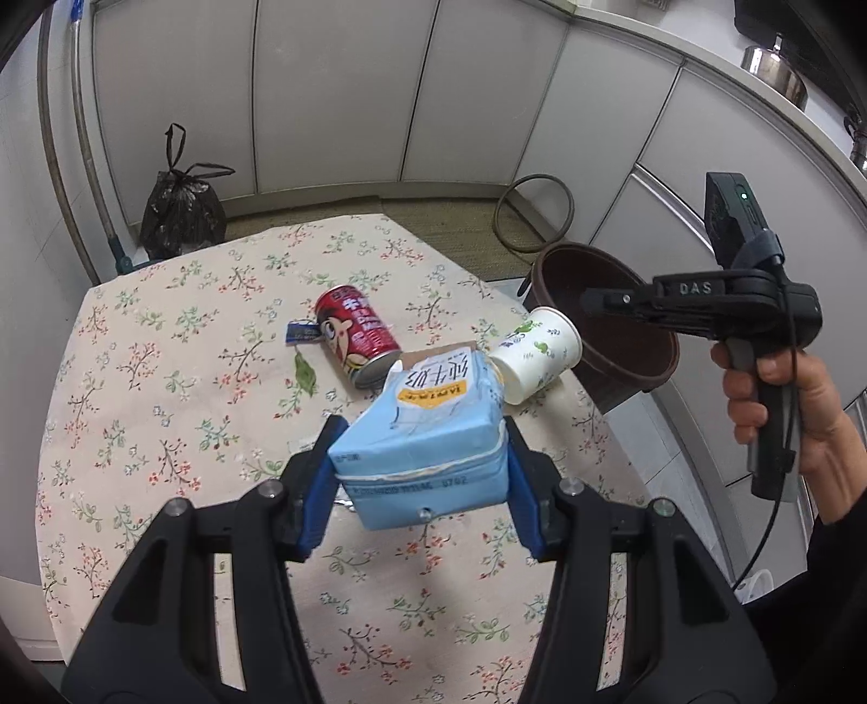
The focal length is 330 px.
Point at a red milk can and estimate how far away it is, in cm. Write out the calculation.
Location: (358, 336)
Edges: (333, 353), (382, 321)
Span in the image = √((382 - 333)² + (353 - 321)²) = 59 px
Real span ≈ 4.9 cm
Distance = focal length × real span / span in the image = 330 × 4.9 / 59 = 27.4 cm
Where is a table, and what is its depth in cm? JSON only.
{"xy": [163, 379], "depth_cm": 24.5}
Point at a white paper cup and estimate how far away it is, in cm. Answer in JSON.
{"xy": [537, 355], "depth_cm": 26.6}
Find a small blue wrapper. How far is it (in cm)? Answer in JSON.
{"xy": [301, 332], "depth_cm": 30.9}
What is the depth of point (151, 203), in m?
0.470
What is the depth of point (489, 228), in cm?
97.3
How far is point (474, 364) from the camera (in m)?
0.128
